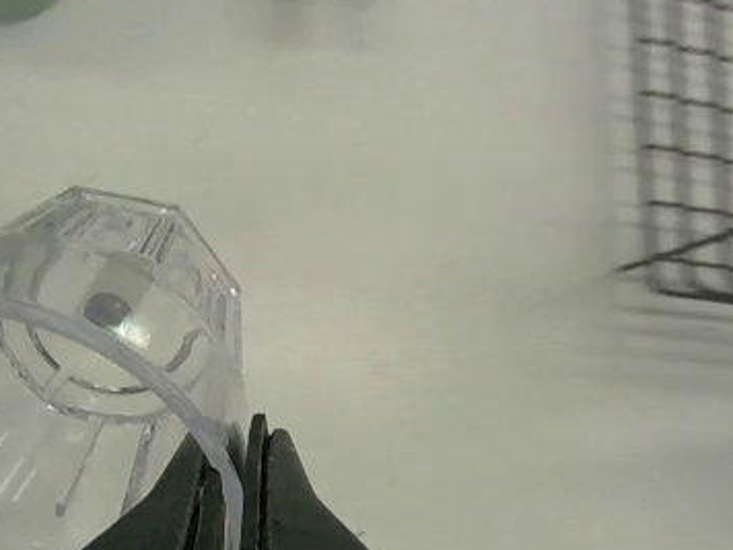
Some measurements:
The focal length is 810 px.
Using depth, how far is point (x=509, y=297) from point (x=126, y=167)? No need to be exact.
0.19 meters
Estimate how far point (x=709, y=262) lies from point (x=400, y=169) in the physical scene. No need to be exact.
0.19 meters
How far away from the viewer does point (x=400, y=169) sit? No need to be exact.
0.40 meters
Farther one, point (x=344, y=81) or point (x=709, y=262)?
Point (x=709, y=262)
Depth reading at point (x=388, y=277)? No need to be exact.
0.38 meters
